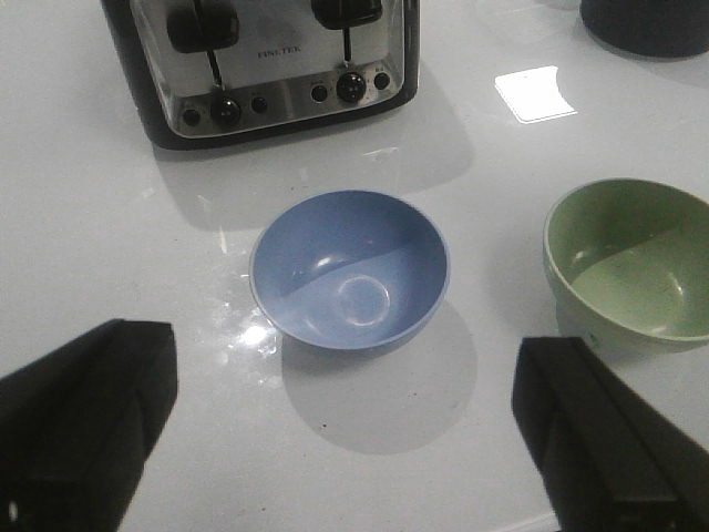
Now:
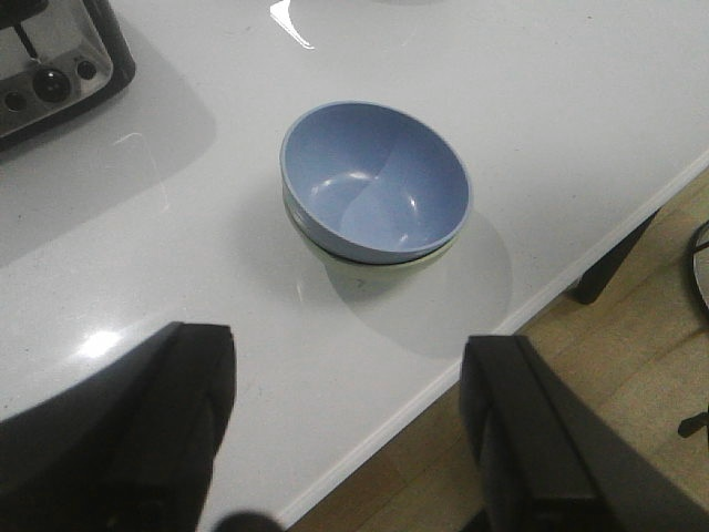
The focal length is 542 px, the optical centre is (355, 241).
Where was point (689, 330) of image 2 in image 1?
out of view
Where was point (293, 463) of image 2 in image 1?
[487, 505]
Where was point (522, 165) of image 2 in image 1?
out of view
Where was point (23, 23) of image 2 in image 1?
[351, 29]
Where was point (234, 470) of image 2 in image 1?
[426, 485]
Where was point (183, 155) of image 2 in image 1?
[438, 175]
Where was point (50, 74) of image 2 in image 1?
[353, 78]
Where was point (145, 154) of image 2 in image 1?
[405, 166]
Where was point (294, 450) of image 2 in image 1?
[490, 491]
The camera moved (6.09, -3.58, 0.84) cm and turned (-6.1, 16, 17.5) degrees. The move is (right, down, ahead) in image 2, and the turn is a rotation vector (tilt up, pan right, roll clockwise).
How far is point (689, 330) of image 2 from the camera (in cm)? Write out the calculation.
In image 1: out of view, so can't triangulate
Depth ≈ 127.5 cm
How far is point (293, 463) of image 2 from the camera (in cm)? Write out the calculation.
In image 1: (487, 505)
Lens distortion: small
Without the rotation = (487, 505) rotated by (6.1, -16, -17.5) degrees = (391, 403)
Parallax in x = 391 - 293 = 98 px
Pixels from centre = 391 - 355 = 36 px
Depth = (focal length × move right - pixels from centre × move ahead) / parallax = (542 × 6.09 - 36 × 0.84) / 98 = (3300.78 - 30.24) / 98 = 3270.54 / 98 = 33.4 cm
